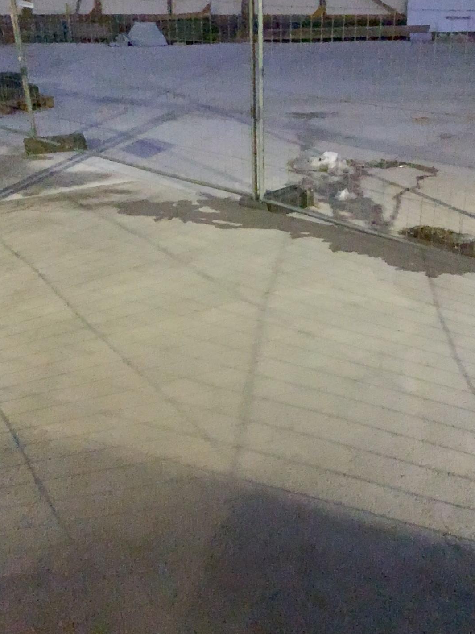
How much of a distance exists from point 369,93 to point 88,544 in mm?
3586

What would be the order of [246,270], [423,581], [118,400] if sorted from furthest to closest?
[246,270]
[118,400]
[423,581]

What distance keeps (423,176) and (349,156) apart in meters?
0.59

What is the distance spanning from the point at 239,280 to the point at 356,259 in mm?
818

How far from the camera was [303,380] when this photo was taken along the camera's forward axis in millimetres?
3026

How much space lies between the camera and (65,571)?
1.99 meters

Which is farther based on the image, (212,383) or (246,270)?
(246,270)

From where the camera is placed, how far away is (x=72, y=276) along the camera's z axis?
442 cm

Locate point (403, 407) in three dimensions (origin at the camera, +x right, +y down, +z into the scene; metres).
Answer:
(0.65, 0.36, 2.77)

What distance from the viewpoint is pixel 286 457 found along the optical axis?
2.50 meters

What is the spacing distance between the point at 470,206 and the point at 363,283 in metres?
0.91

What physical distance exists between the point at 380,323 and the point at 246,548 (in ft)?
5.79

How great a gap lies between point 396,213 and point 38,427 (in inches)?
117

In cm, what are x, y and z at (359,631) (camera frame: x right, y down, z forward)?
(30, 78, 175)

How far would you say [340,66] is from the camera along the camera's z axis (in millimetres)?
4784

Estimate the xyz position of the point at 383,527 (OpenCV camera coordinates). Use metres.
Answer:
(0.44, 0.63, 2.11)

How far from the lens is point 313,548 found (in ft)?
6.70

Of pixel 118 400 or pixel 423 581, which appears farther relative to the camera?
pixel 118 400

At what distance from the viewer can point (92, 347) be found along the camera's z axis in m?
3.45

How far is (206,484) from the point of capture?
237 centimetres

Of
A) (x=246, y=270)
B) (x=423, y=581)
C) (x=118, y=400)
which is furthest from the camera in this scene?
(x=246, y=270)

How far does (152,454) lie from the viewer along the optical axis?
8.38 ft
